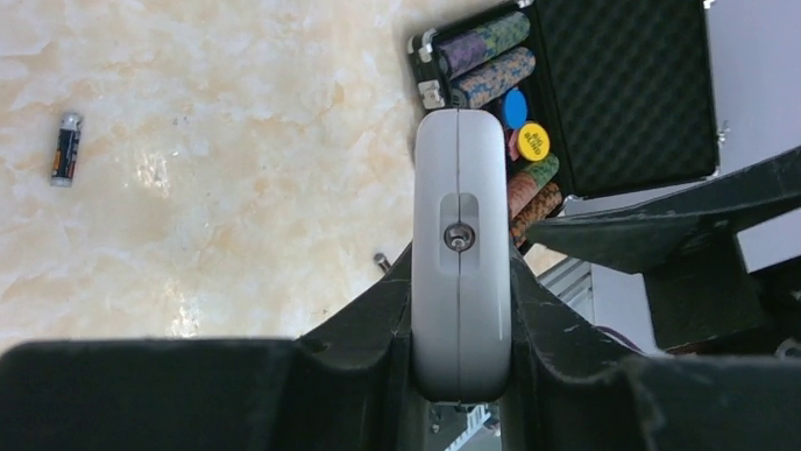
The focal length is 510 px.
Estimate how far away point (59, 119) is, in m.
0.291
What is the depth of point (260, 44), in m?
0.391
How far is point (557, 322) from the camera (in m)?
0.092
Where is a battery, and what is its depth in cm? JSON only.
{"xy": [64, 160], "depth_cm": 28.6}
